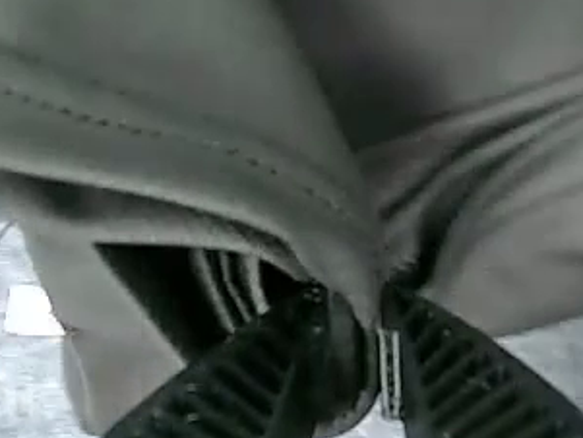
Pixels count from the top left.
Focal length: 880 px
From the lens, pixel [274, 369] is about 11 cm away.
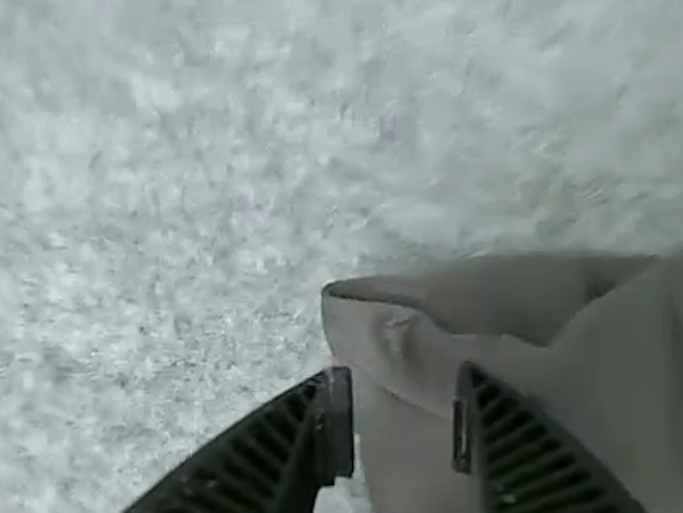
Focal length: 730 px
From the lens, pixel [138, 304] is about 17 cm away.
